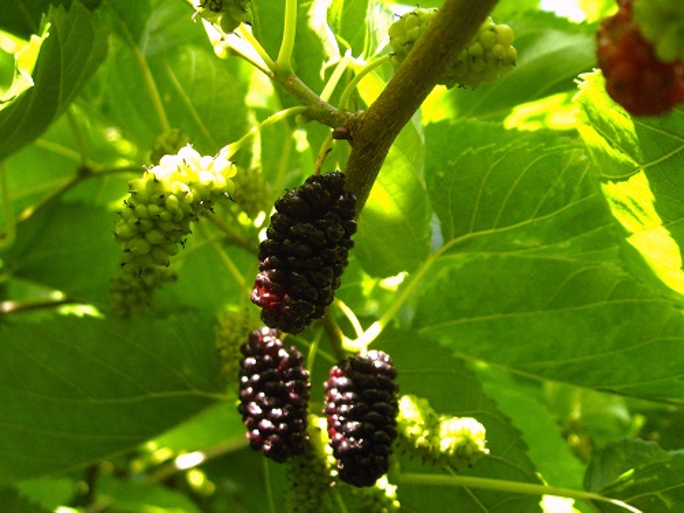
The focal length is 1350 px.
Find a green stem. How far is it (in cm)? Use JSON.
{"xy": [260, 127], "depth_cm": 22.5}
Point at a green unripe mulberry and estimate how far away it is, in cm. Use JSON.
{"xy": [170, 205], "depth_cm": 20.7}
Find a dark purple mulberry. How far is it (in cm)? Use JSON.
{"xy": [305, 252], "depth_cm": 21.4}
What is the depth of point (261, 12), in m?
0.271
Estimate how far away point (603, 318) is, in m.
0.288
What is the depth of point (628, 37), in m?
0.170
